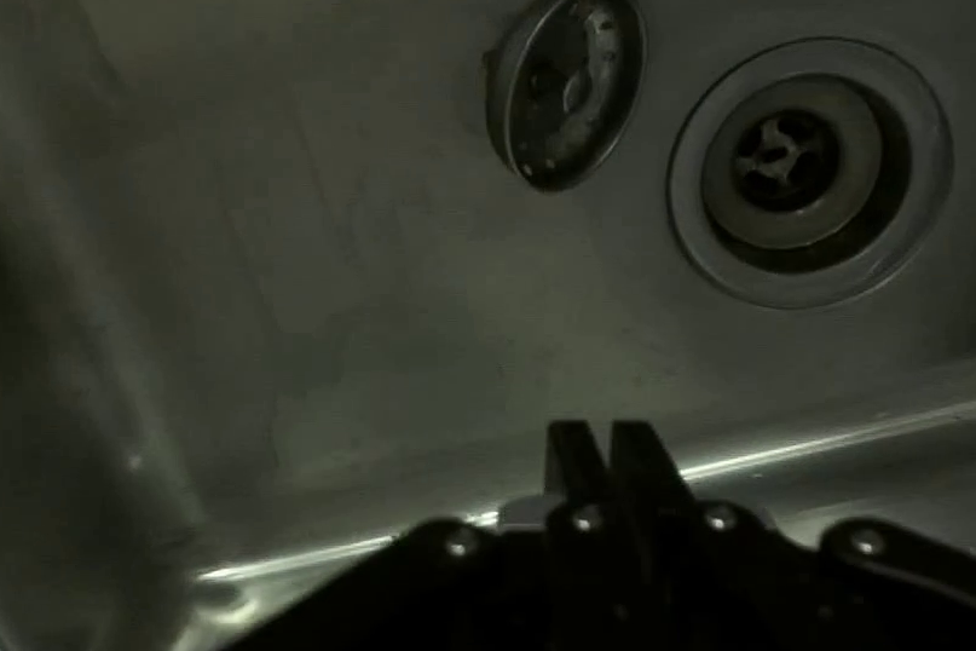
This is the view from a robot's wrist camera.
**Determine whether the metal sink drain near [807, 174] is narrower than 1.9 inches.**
No.

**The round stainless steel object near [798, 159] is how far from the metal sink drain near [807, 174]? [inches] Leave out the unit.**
0.3

